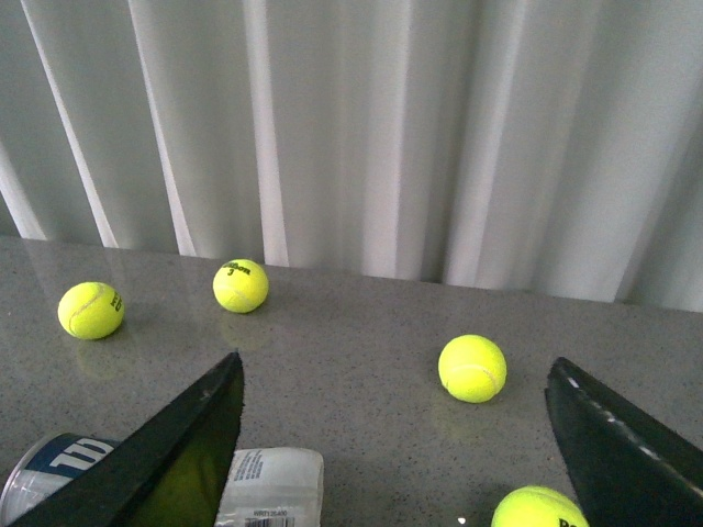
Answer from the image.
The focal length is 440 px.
Operator: Would the centre of the photo get closer to the ball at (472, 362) if the ball were nudged slightly rightward?
Robot: no
Operator: To set a cup down right next to the ball, which side of the image should it go on, left or right?
Robot: right
